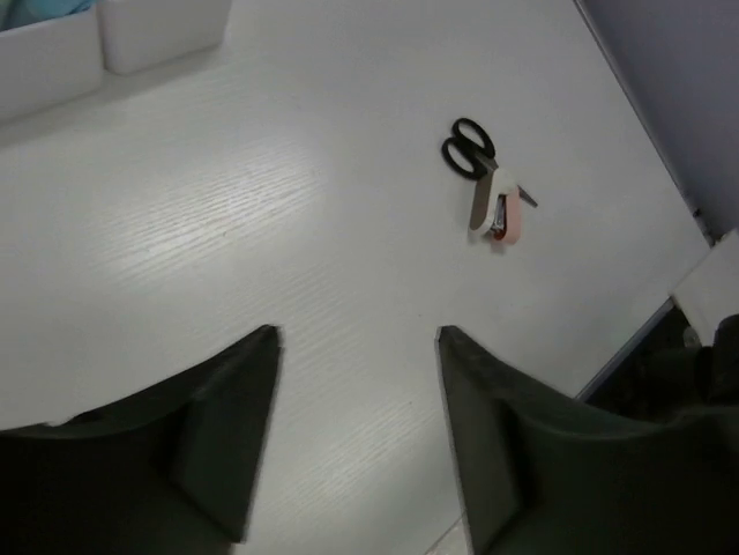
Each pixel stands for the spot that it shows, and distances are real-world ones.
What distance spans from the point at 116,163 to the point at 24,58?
0.233 feet

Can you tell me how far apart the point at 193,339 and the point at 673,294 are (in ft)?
1.694

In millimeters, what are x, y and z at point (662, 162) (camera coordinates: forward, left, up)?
(570, -369, 155)

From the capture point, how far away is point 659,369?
42.8 cm

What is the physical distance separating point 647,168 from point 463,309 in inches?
13.79

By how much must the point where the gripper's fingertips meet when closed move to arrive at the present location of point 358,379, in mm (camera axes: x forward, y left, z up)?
(181, 4, -54)

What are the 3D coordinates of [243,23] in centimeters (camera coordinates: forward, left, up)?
(35.8, 10.4, 20.8)

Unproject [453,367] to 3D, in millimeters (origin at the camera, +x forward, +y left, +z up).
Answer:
(117, -21, -21)

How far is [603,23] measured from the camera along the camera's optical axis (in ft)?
1.975

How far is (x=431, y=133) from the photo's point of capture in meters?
0.415

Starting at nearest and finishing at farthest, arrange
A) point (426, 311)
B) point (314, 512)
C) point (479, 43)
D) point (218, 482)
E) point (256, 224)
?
point (218, 482), point (314, 512), point (256, 224), point (426, 311), point (479, 43)

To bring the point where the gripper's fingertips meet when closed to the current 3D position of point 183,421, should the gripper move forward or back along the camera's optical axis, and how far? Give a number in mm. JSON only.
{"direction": "back", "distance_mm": 72}

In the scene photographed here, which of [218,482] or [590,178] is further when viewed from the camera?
[590,178]

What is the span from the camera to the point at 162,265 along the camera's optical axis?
29.2 cm

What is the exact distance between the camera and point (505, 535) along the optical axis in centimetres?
7.7

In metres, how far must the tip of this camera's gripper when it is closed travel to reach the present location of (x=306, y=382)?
0.177

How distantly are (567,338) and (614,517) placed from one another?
1.369 ft

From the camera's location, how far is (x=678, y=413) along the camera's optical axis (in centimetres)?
41.4

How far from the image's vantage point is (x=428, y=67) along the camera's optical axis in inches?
17.06

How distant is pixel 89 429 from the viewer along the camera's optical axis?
0.063m

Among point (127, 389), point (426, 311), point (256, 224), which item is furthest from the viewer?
point (426, 311)

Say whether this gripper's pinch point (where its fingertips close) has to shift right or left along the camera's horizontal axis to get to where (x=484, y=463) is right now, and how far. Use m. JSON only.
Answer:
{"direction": "right", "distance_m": 0.027}

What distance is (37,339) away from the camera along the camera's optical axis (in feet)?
0.836

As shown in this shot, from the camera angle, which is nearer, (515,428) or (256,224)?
(515,428)

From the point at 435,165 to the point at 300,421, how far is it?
0.814 feet

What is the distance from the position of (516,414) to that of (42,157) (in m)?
0.321
